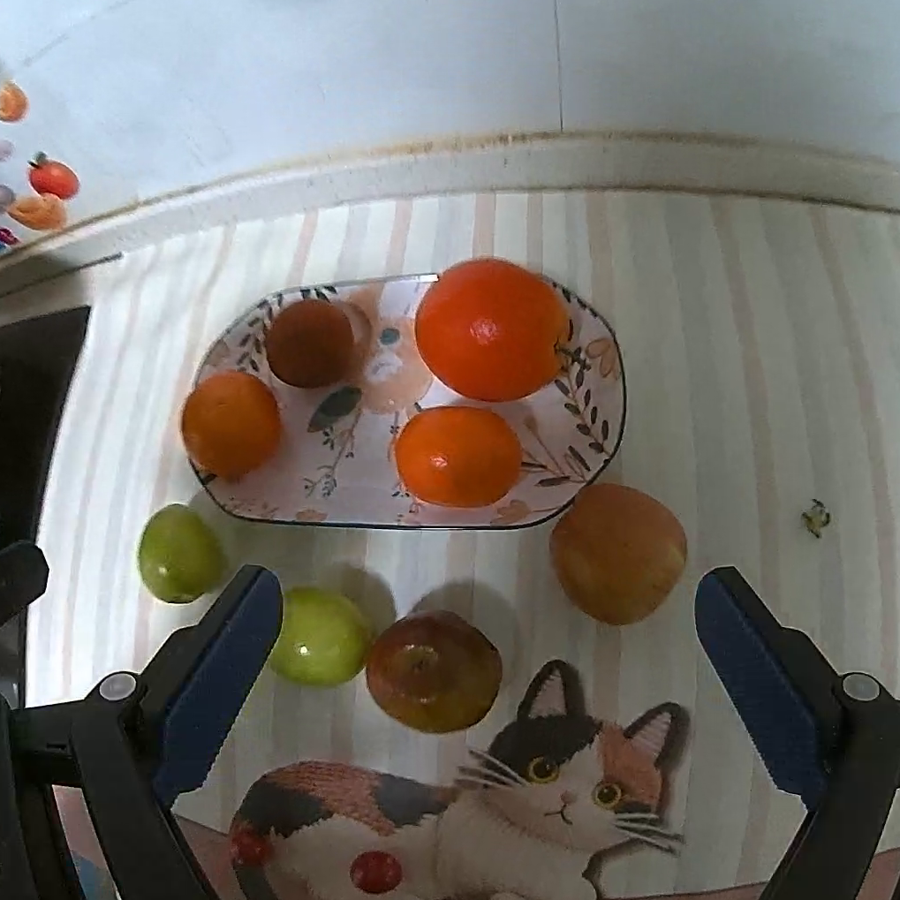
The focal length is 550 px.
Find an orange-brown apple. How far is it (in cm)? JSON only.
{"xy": [619, 552], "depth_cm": 23.1}
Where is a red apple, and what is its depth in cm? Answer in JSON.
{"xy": [434, 671], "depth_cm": 22.7}
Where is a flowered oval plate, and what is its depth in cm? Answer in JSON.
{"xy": [359, 440], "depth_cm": 32.2}
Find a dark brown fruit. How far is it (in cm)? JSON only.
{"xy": [310, 343], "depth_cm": 30.0}
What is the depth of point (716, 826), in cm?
22.2
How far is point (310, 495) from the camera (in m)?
0.31
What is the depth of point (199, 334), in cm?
37.8
